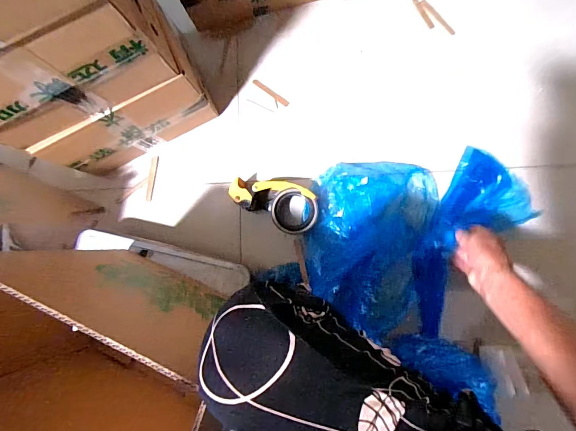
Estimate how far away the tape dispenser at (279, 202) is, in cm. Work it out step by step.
Edge pixels: (234, 178), (314, 225)
Real size ~ 17.6 cm
Apparent size = sqrt((314 - 234)**2 + (225 - 178)**2) = 93 px
Focal length ~ 350 px
Distance = focal length * real size / apparent size = 350 * 17.6 / 93 = 66.2 cm
